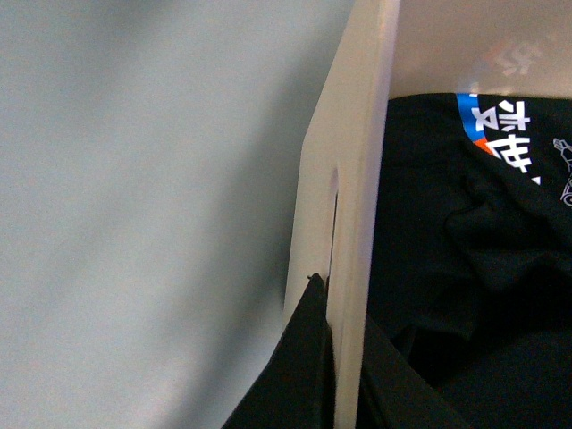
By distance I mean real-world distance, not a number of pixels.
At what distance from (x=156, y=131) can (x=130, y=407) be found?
23.2 centimetres

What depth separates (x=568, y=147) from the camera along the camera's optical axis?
0.806 feet

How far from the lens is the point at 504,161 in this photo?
0.818 ft

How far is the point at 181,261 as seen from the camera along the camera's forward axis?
30.3 centimetres

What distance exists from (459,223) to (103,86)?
0.30 meters

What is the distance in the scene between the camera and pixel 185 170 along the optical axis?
30.8cm

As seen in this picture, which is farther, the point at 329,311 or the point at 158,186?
the point at 158,186

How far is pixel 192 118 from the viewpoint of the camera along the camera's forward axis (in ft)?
1.02

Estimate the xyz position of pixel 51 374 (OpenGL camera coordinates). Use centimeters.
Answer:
(-19.1, -12.6, -28.8)

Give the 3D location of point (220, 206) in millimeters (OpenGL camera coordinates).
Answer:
(-56, 11, -308)

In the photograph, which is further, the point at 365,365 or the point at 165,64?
the point at 165,64

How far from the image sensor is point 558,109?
0.819 ft

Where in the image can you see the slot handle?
(333, 215)

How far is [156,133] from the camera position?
30.7cm

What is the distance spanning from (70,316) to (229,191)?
16.7 centimetres

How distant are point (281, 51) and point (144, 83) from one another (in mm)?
123

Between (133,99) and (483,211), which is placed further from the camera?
(133,99)

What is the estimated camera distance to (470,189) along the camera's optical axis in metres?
0.25
